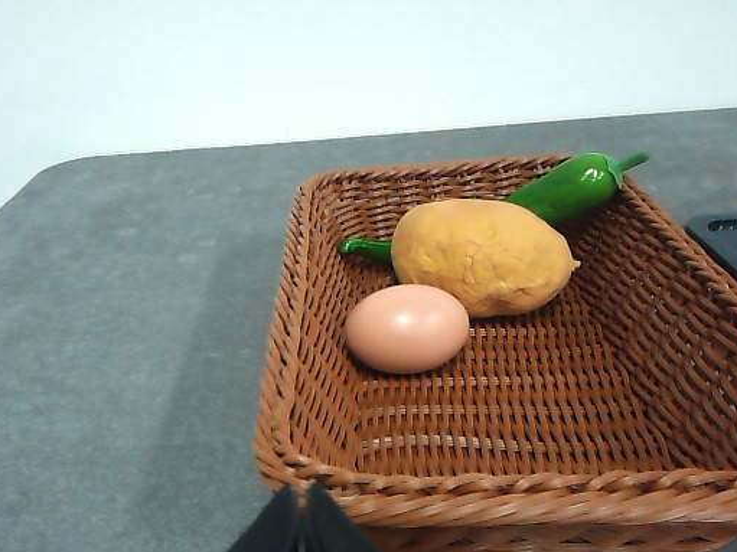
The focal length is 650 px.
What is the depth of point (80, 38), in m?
0.668
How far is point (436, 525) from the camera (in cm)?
19.1
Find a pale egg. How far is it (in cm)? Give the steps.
Pixel: (407, 326)
Edge pixels: (345, 329), (469, 329)
Size in the image = 469 - 345 = 124 px
Real size ≈ 5.9 cm
Depth = focal length × real size / size in the image = 650 × 5.9 / 124 = 30.9 cm
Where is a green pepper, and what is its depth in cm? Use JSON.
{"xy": [573, 186], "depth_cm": 36.4}
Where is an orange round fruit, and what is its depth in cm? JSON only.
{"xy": [482, 255], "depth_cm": 32.3}
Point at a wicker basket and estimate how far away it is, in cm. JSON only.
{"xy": [508, 497], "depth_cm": 19.0}
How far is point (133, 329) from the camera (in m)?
0.405
